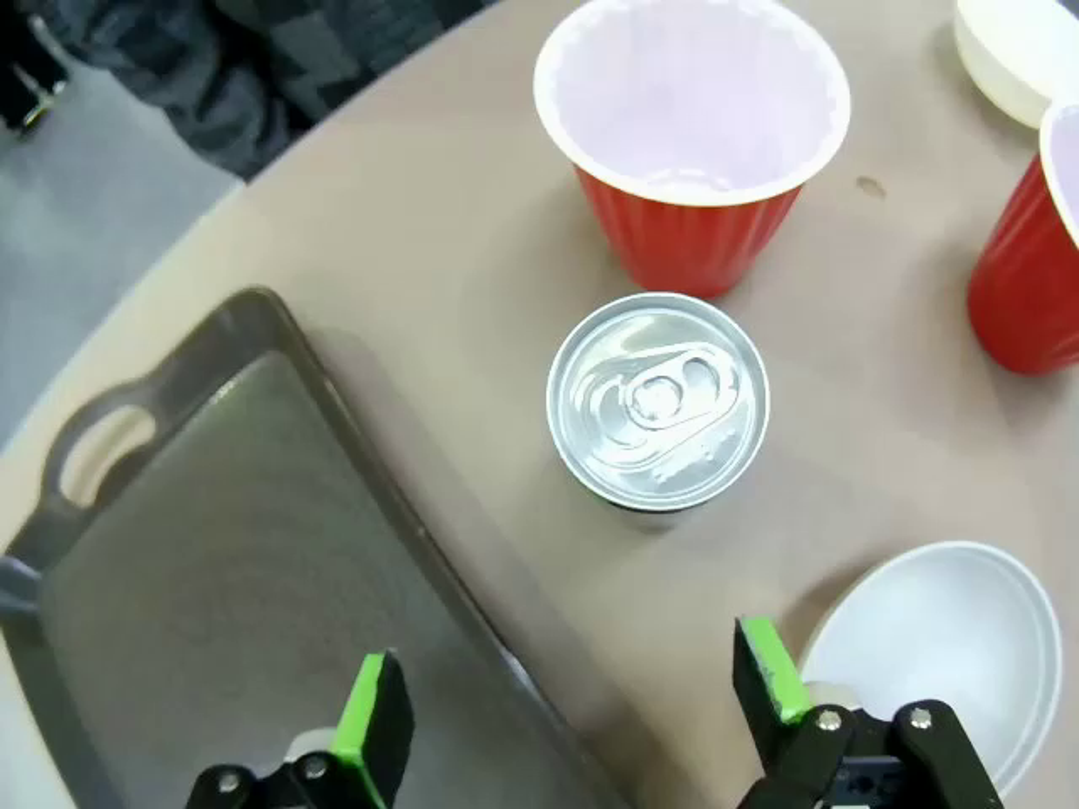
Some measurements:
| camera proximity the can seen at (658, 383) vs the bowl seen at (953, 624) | can |
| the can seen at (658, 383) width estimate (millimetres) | 50 |
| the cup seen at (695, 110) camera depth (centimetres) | 21.4 |
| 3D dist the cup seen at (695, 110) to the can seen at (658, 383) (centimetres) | 14.2 |
